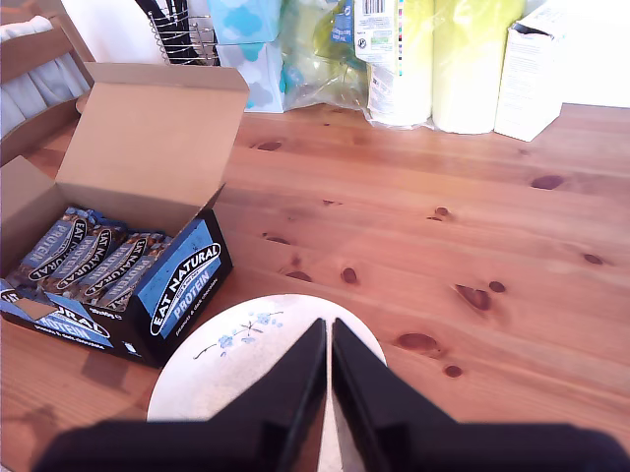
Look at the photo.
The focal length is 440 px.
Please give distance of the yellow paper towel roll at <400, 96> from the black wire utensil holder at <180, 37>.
18.4 inches
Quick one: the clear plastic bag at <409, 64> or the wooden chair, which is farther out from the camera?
the wooden chair
